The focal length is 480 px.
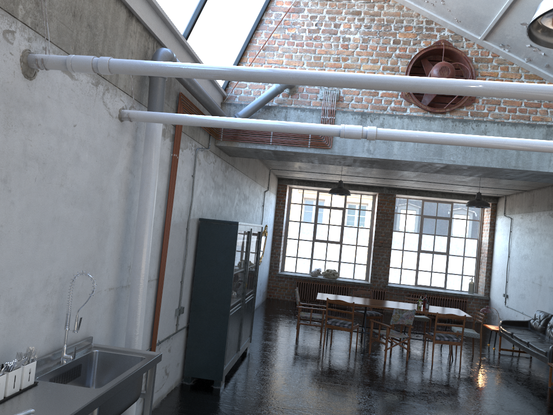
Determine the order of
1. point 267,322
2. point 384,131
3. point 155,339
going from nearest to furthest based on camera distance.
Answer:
point 384,131 → point 155,339 → point 267,322

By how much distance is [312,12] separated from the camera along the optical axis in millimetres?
7342

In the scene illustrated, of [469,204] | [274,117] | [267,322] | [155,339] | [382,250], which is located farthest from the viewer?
[382,250]

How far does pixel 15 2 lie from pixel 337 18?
5.45 meters

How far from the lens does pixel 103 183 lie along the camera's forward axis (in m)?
3.95

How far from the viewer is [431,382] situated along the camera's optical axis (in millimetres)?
7859

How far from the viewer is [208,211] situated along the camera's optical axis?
7.32m

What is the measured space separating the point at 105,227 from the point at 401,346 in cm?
671

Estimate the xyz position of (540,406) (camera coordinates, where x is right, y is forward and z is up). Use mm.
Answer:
(3961, 7191, -2980)

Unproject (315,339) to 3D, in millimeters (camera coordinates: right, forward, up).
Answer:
(834, 10199, -2800)

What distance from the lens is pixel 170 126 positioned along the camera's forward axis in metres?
5.37

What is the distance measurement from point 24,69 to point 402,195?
13489 millimetres

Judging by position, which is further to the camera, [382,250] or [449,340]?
[382,250]

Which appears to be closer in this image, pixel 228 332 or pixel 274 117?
pixel 228 332

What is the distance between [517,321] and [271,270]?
24.0 feet

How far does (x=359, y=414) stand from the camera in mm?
6107

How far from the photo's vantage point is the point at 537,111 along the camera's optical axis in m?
6.88

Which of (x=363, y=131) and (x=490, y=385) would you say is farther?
(x=490, y=385)

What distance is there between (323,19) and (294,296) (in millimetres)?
9845

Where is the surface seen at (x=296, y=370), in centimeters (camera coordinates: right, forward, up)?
(32, 777, -264)

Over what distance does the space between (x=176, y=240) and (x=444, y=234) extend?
11832 millimetres

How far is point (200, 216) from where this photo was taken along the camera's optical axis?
6877mm

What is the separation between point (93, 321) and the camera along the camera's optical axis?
4.00 meters
